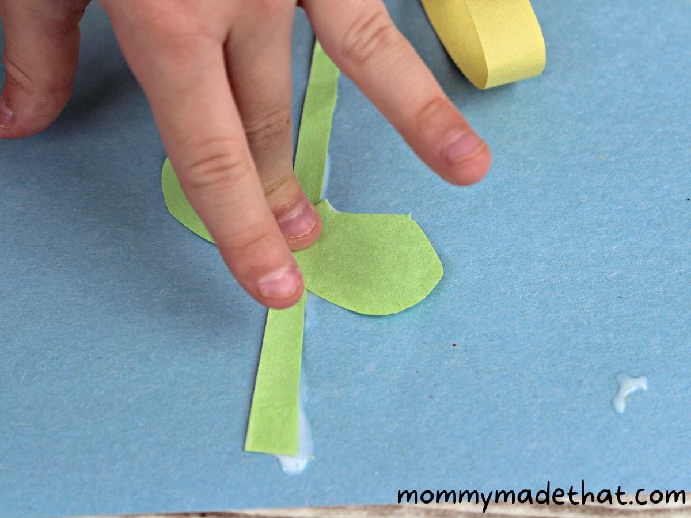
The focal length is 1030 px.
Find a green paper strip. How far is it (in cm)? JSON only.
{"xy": [277, 384], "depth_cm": 23.1}
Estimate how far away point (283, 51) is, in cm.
22.0
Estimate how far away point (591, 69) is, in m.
0.285
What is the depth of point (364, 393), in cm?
22.9
